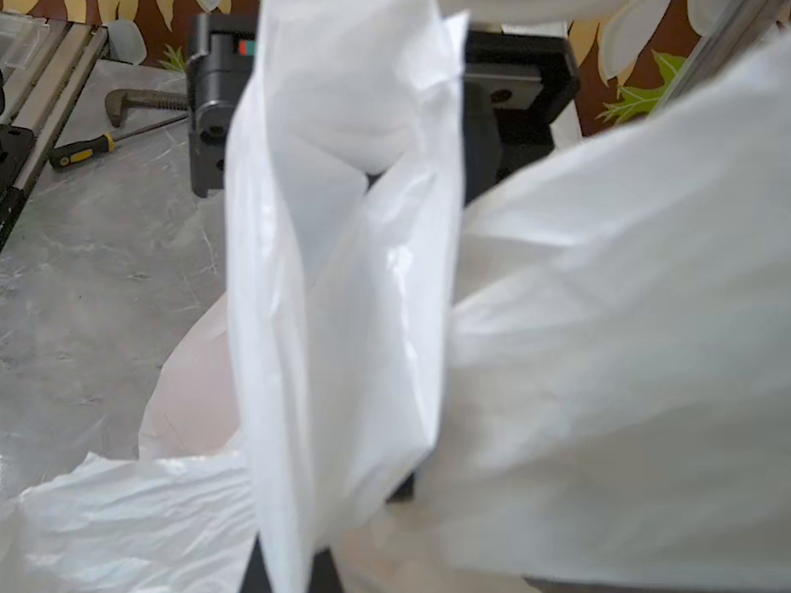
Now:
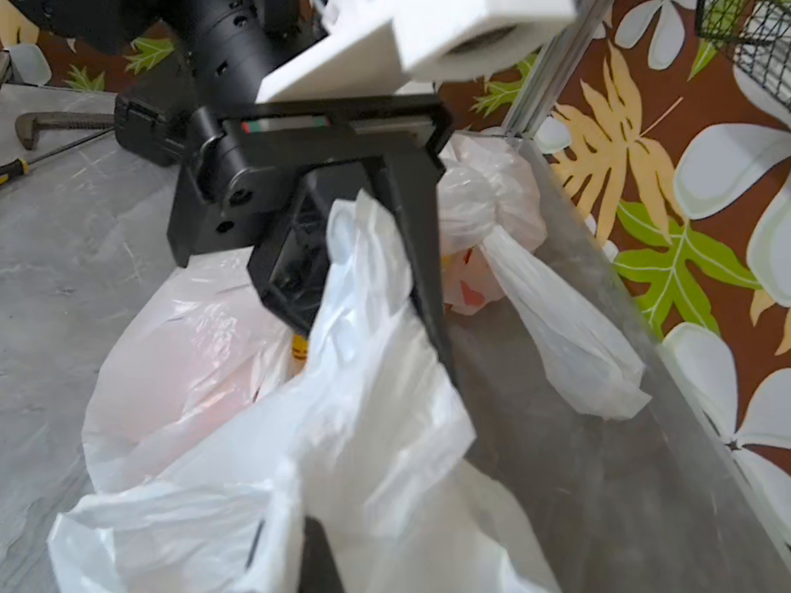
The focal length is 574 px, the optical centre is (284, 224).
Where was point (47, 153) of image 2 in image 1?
[133, 131]
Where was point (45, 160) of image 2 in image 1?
[131, 138]
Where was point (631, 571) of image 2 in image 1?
out of view
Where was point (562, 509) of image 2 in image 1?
out of view
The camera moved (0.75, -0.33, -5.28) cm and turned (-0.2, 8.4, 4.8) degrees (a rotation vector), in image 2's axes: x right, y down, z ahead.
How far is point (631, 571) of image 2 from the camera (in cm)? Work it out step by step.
Same point in image 1: out of view, so can't triangulate
Estimated depth ~ 43.6 cm
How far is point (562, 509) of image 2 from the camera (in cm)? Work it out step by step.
Same point in image 1: out of view, so can't triangulate
Estimated depth ~ 45.9 cm
